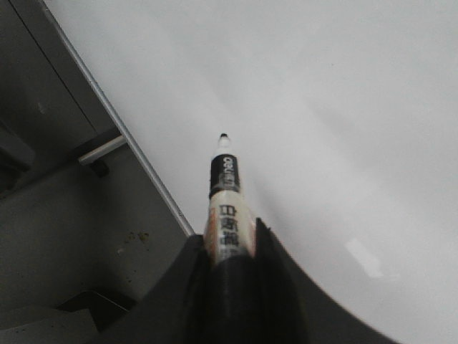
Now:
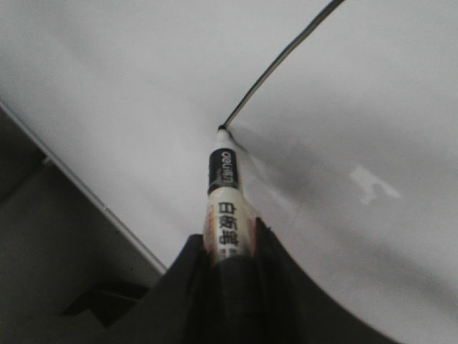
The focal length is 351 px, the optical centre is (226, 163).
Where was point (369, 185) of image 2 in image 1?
[436, 242]
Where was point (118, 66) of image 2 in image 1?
[252, 116]
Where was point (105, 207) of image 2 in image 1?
[182, 213]
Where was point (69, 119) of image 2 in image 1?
[181, 138]
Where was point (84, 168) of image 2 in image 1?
[176, 178]
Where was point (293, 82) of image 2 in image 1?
[398, 165]
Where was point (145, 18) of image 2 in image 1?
[292, 94]
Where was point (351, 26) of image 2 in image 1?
[449, 145]
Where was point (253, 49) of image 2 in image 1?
[375, 137]
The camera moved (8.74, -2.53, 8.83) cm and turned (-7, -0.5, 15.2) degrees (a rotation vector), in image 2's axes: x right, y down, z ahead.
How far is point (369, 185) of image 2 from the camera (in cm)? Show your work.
Match in image 1: (436, 242)
Lens distortion: small
Corrected for the turn = (436, 242) rotated by (7, 0.5, -15.2) degrees = (446, 141)
Parallax in x = 446 − 369 = 77 px
Pixels from centre = 446 − 226 = 220 px
Depth = (focal length × move right − pixels from centre × move ahead) ÷ parallax = (351 × 8.74 − 220 × 8.83) ÷ 77 = (3067.74 − 1942.6) ÷ 77 = 1125.14 ÷ 77 = 14.6 cm
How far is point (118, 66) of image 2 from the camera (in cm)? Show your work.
Match in image 1: (252, 116)
Lens distortion: small
Corrected for the turn = (252, 116) rotated by (7, 0.5, -15.2) degrees = (236, 66)
Parallax in x = 236 − 118 = 118 px
Pixels from centre = 236 − 226 = 10 px
Depth = (focal length × move right − pixels from centre × move ahead) ÷ parallax = (351 × 8.74 − 10 × 8.83) ÷ 118 = (3067.74 − 88.3) ÷ 118 = 2979.44 ÷ 118 = 25.2 cm
